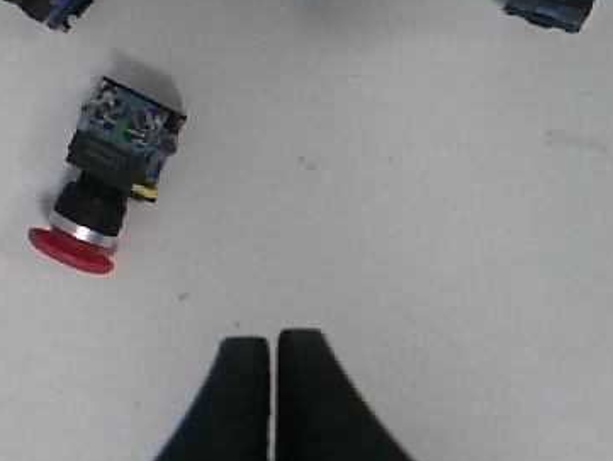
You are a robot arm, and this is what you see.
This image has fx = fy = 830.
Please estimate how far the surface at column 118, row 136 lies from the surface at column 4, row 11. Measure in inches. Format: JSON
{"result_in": 3.8}
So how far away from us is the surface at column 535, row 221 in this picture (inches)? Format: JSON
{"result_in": 13.4}
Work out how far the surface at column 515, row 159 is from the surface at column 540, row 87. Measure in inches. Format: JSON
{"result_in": 1.2}
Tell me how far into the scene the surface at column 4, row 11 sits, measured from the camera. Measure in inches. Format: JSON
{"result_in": 14.8}
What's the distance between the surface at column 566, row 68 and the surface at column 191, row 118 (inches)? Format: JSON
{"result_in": 6.3}
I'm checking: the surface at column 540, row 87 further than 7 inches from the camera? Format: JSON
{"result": true}
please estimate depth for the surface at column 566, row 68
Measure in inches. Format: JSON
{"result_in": 13.2}
